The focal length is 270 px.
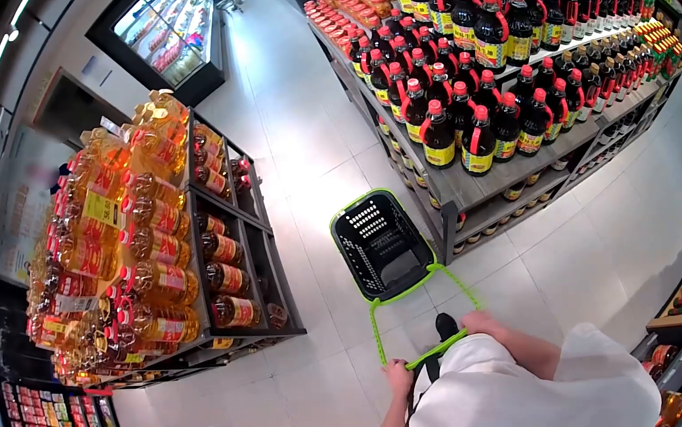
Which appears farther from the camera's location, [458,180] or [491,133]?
[458,180]

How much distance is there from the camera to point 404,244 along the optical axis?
1.604 metres

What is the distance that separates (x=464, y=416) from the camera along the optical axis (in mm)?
249

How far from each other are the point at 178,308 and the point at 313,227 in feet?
3.776

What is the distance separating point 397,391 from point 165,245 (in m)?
1.037

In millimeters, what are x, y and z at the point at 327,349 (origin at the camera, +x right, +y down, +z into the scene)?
(-90, 856, 1570)

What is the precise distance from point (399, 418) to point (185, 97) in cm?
410.7

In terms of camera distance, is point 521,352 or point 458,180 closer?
point 521,352

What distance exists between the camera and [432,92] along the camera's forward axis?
77.9cm

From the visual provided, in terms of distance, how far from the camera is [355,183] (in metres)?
1.983

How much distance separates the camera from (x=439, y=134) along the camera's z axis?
0.693m

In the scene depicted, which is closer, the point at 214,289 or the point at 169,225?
the point at 169,225

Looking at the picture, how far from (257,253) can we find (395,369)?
1410 mm

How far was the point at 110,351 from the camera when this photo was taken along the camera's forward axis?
0.808m

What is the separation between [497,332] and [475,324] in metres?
0.094

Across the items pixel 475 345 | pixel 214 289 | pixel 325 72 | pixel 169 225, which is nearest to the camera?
pixel 475 345

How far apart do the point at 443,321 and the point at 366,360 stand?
0.529m

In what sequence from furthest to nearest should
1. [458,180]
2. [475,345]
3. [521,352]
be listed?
[458,180]
[475,345]
[521,352]

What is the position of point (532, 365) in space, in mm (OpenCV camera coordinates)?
(377, 293, 377)

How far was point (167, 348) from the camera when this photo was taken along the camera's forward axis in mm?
983

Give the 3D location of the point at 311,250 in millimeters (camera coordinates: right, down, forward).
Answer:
(-209, 260, 1898)

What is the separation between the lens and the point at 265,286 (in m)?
1.637

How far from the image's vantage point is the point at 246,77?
3539 mm
